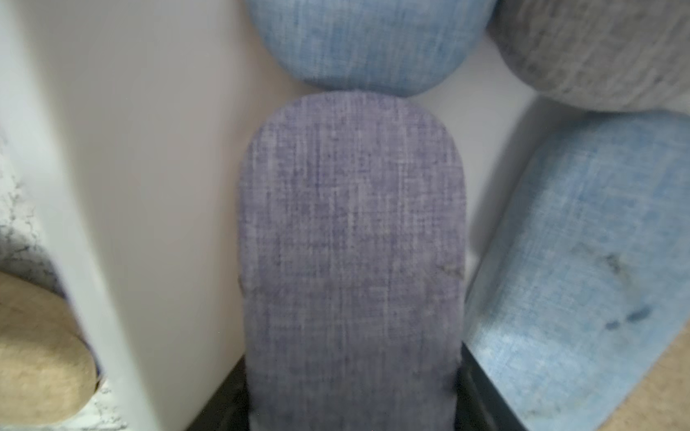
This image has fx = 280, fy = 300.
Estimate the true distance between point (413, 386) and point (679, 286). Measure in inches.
roughly 3.3 in
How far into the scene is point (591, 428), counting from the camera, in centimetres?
roughly 10.5 cm
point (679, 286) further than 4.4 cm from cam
yes
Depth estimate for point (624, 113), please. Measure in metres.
roughly 0.067 m
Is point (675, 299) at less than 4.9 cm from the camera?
no
